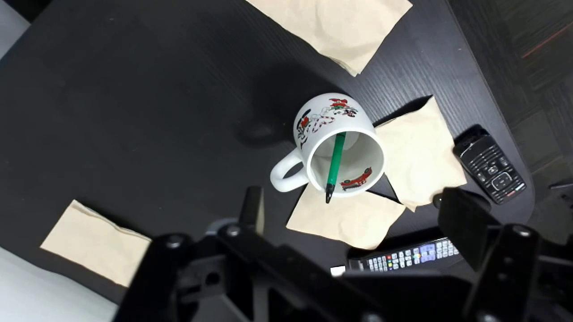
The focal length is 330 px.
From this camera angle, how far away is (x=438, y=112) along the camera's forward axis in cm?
44.9

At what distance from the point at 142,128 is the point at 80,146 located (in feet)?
0.285

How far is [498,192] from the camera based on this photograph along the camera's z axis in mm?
493

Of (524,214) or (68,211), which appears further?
(524,214)

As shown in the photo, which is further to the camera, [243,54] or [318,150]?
[318,150]

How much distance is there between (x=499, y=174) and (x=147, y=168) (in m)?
0.504

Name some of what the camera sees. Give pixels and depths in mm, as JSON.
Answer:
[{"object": "pen", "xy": [337, 161], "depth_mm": 380}]

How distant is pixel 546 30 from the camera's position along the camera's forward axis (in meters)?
1.292

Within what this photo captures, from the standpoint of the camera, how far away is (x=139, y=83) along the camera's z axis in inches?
15.67

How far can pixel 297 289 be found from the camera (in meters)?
0.081

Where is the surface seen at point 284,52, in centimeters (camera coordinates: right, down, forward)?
(-0.5, -13.3, 39.5)

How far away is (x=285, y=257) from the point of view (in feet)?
0.307

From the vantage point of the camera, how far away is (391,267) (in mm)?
565

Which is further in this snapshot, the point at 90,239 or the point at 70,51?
the point at 90,239

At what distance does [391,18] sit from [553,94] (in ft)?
4.840

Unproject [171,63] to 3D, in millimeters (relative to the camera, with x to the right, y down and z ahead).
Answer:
(-139, -117, 390)

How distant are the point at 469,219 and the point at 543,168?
1916 mm

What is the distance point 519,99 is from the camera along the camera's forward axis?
143.1cm
